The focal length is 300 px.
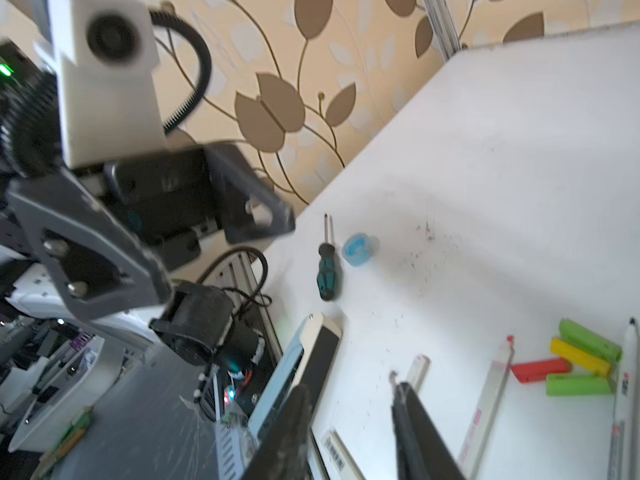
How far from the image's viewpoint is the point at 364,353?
0.362 meters

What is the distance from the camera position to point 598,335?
0.223 m

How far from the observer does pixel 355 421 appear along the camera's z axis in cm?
32.0

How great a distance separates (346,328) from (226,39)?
0.556 m

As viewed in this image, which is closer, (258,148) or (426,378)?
(426,378)

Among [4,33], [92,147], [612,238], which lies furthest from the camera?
[4,33]

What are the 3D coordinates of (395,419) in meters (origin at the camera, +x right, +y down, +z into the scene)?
(0.024, 0.052, 0.091)

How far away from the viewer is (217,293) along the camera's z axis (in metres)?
0.417

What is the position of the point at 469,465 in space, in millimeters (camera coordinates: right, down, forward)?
(123, 173, 233)

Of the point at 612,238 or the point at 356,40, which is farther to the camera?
the point at 356,40

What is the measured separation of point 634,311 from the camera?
0.216 meters

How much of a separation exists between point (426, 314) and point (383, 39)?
0.641 m

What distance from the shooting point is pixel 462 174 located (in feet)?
1.414

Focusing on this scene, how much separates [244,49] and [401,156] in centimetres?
37.3

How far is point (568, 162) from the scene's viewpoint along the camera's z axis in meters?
0.329

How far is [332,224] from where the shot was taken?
576 mm

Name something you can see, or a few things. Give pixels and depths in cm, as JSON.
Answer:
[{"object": "green-and-black screwdriver", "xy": [328, 268], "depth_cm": 45.9}]

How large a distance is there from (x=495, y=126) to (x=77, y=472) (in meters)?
0.941
